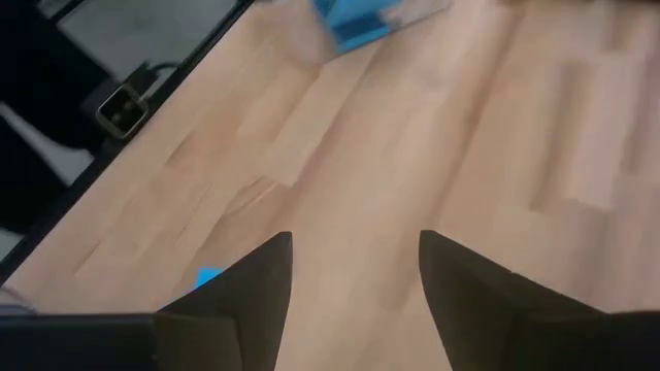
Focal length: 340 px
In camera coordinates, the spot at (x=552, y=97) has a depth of 35.6 cm.
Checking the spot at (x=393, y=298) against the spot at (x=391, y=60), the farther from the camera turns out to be the spot at (x=391, y=60).
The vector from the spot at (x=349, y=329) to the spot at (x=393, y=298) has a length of 4.5 cm.
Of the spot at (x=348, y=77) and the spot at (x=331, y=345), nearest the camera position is the spot at (x=331, y=345).
